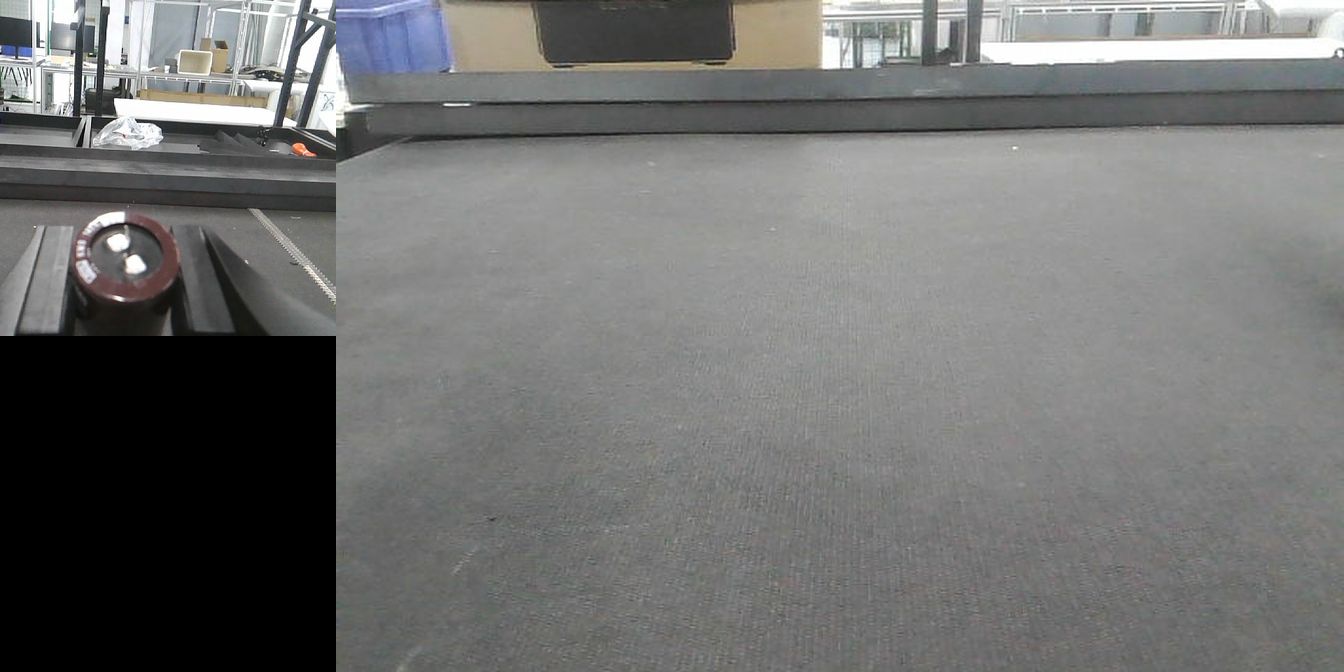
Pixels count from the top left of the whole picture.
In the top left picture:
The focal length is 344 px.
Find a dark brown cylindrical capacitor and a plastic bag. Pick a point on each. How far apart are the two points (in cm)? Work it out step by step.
Dark brown cylindrical capacitor: at (126, 255), depth ≈ 8.8 cm
Plastic bag: at (128, 133), depth ≈ 149.8 cm
Offset in the image plane ≈ 12.5 cm
Depth offset = 149.8 − 8.8 = 141.0 cm
Total distance = √(offset in the image plane² + depth offset²) = √(12.5² + 141.0²) = 141.6 cm
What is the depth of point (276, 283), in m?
0.579
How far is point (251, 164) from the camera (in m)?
1.118
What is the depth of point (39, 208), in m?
0.750
